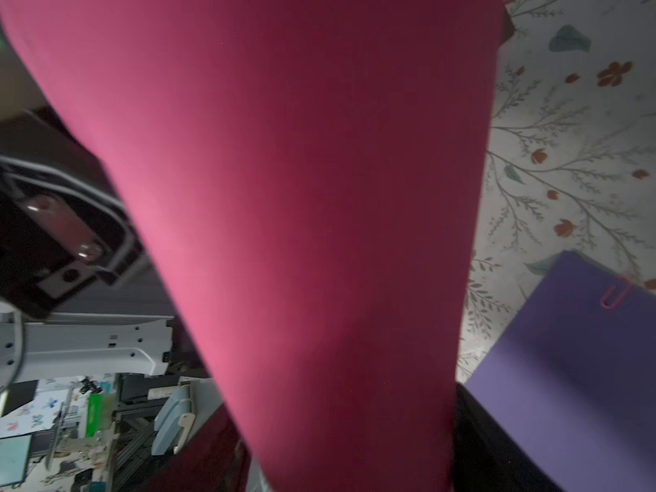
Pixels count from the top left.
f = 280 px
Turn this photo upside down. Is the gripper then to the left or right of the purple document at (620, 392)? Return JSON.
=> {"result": "right"}
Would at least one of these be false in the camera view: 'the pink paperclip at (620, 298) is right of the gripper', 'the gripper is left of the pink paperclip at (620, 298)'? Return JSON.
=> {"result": "no"}
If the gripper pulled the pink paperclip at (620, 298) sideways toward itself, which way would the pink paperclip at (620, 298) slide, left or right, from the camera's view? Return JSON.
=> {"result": "left"}
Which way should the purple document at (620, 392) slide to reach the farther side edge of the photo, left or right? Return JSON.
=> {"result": "left"}
